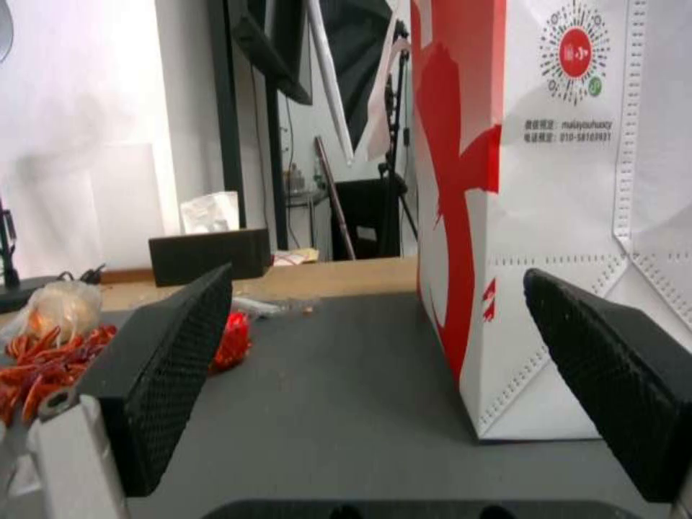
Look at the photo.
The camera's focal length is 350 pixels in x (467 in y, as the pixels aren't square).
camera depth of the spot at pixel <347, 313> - 50 centimetres
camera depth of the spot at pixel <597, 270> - 22 centimetres
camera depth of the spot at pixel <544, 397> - 23 centimetres
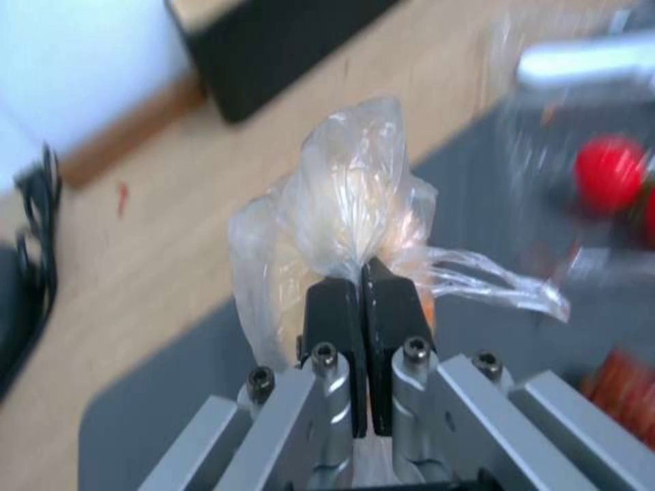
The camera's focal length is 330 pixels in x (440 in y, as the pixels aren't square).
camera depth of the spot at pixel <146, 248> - 28 centimetres
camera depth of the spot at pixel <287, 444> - 7 centimetres
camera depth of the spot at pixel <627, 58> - 23 centimetres
